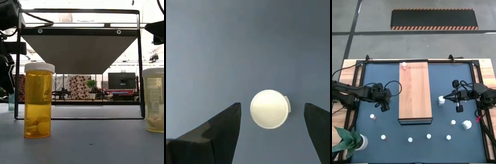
How far is the small white-capped medicine bottle located at 270,109 from me, looking through this camera? Roughly is fine.
The camera is 4 inches from the small white-capped medicine bottle located at 270,109.
